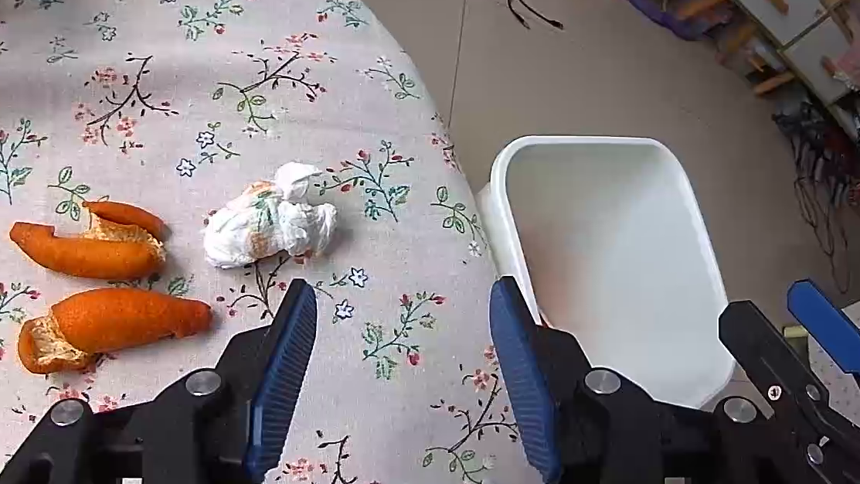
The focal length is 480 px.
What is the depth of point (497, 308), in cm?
11.3
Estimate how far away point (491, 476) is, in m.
0.21
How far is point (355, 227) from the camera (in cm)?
23.7
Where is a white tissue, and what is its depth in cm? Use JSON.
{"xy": [268, 219], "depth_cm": 19.6}
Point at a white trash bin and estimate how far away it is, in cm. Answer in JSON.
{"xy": [595, 226], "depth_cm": 44.1}
